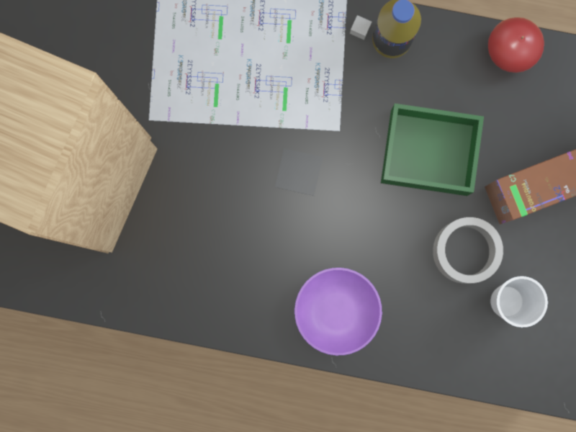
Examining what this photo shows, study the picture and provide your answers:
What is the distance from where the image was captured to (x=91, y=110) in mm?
1119

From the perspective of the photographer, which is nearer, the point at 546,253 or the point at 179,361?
the point at 546,253

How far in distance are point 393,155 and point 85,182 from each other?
0.55m

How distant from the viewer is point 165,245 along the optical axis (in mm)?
1584

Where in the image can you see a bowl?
(338, 311)

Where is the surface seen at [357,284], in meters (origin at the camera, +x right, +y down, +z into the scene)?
(0.106, 0.105, 1.564)

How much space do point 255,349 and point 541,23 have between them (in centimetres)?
126.8

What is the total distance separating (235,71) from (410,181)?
0.32m

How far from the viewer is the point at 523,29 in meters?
1.53

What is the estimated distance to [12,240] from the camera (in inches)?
62.38

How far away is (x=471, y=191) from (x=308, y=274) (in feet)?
0.91

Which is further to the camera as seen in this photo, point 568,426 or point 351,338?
point 568,426

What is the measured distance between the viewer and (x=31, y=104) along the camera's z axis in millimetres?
1113

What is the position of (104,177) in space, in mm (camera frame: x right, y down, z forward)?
(-235, -49, 1320)

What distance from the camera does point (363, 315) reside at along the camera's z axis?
1.57 metres

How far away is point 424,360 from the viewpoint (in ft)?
5.15

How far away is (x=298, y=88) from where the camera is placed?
1.60 meters
